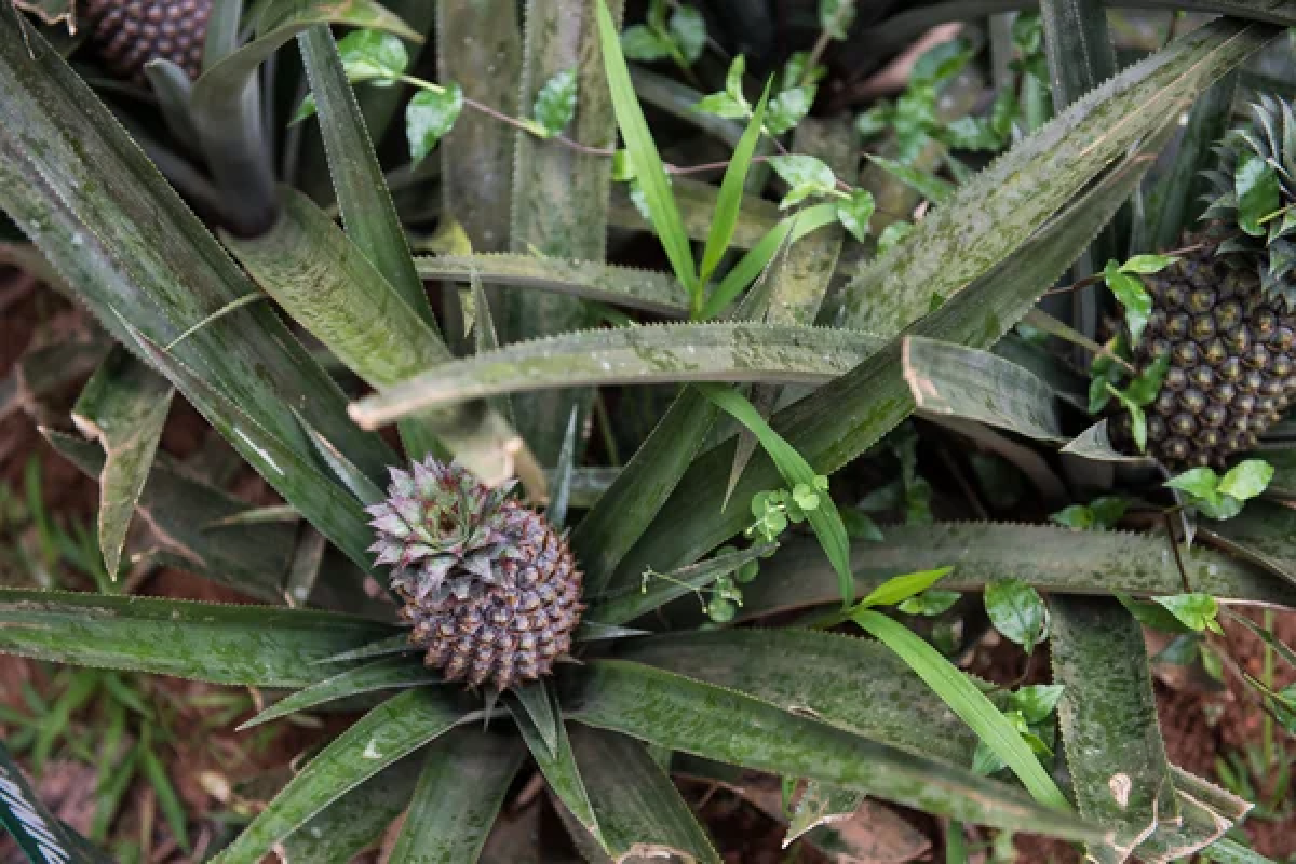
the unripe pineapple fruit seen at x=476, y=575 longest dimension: 14 cm.
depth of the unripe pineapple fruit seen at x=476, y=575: 94 cm.
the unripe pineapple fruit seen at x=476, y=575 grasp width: 9 cm.
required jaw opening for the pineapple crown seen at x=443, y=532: 8 cm.
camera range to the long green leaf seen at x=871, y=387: 91 cm.
